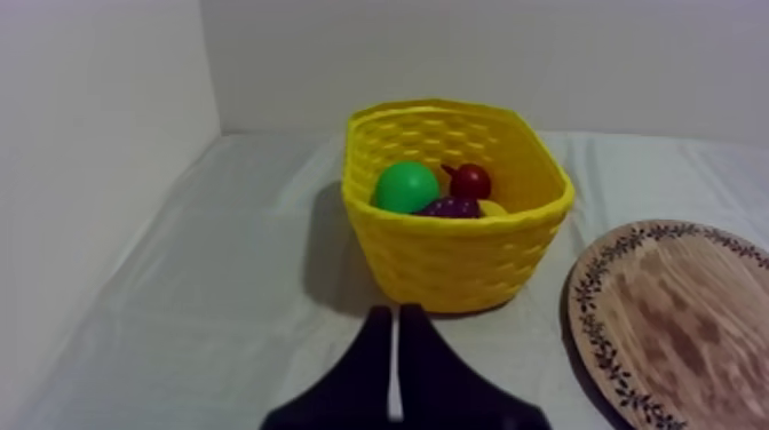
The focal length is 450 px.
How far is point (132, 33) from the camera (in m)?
0.45
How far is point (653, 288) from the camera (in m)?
0.37
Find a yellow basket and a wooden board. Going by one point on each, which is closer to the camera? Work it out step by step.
Yellow basket: pixel (452, 264), depth ≈ 33.3 cm
Wooden board: pixel (668, 283), depth ≈ 37.9 cm
Compare the depths: 33.3 < 37.9
Closer: yellow basket
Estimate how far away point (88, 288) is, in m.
0.39
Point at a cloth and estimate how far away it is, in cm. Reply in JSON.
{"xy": [220, 324], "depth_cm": 37.8}
